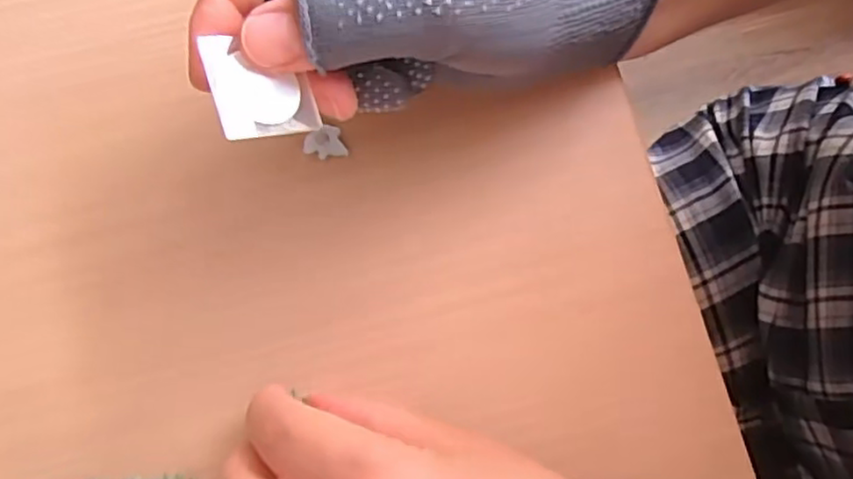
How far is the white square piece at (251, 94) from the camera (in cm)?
18.8
